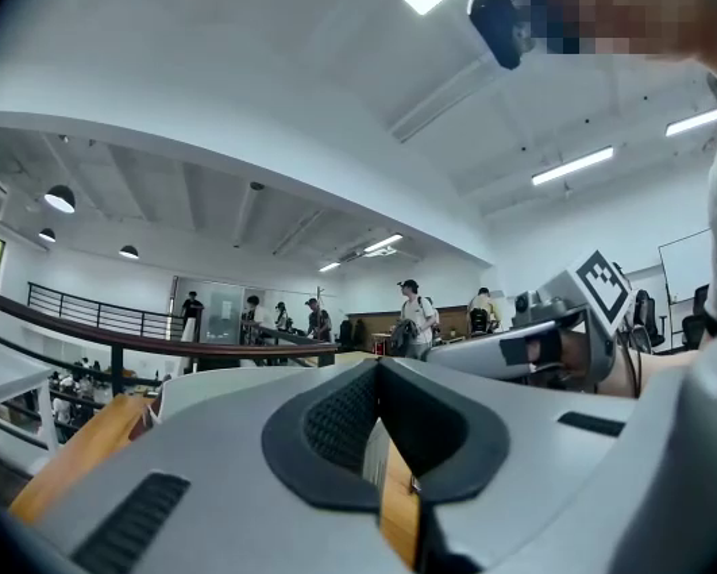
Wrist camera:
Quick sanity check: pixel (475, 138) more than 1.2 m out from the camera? Yes.
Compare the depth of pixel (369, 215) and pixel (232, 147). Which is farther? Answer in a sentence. In this photo, of pixel (369, 215) and pixel (232, 147), the more distant one is pixel (369, 215).
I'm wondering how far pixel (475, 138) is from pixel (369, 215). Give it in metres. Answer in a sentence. distance from pixel (369, 215) to pixel (475, 138) is roughly 1.98 m
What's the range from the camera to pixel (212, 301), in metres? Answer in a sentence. From where the picture was taken, pixel (212, 301) is about 5.28 m away.
